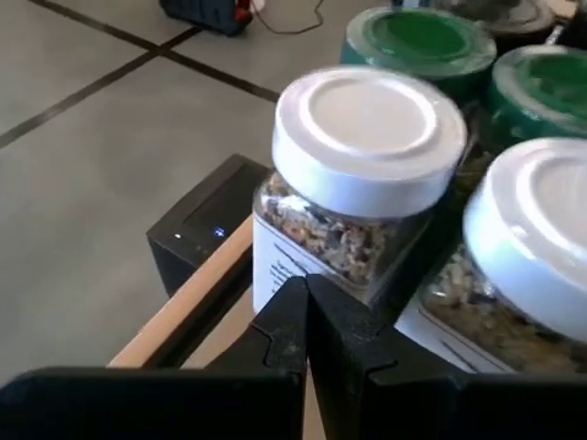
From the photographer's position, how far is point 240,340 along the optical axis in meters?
0.067

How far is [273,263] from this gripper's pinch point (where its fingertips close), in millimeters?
13

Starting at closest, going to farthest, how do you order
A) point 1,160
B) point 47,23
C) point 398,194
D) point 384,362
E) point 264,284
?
point 384,362 → point 398,194 → point 264,284 → point 1,160 → point 47,23

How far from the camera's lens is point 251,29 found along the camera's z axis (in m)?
2.112

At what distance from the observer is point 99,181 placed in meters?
1.349

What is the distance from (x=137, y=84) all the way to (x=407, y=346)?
6.317ft

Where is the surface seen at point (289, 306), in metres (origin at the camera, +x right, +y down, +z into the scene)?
(-0.001, 0.018, 0.083)

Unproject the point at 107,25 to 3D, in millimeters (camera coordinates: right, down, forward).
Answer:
(-1021, -1069, 2090)

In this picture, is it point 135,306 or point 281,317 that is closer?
point 281,317

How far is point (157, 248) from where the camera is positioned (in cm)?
60.5

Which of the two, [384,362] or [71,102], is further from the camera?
[71,102]

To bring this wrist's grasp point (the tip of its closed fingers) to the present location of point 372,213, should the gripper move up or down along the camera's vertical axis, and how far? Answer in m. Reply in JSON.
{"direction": "up", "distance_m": 0.022}

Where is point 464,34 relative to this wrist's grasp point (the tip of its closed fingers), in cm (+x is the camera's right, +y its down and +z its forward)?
(5.0, -7.6, 1.4)

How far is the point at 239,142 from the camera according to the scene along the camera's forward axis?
1.523 metres

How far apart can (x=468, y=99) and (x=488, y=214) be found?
0.157 ft

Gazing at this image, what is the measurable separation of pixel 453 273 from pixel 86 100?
1886 mm

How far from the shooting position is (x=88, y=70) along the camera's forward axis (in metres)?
1.800

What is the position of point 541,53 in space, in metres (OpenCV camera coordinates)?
(0.069, -0.047, 0.116)

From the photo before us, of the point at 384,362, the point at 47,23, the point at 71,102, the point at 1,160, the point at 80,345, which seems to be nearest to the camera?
the point at 384,362

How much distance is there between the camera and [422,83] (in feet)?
0.343

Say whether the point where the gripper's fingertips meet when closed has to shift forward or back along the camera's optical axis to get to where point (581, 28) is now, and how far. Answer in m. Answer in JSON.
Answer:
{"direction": "forward", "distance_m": 0.021}

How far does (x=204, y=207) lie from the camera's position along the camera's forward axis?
25.17 inches

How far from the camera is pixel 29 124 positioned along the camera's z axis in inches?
60.33

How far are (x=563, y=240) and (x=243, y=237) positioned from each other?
0.640 ft

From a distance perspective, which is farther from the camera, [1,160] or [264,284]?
[1,160]

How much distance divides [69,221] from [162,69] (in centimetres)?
94.7

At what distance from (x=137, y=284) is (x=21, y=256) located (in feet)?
1.278
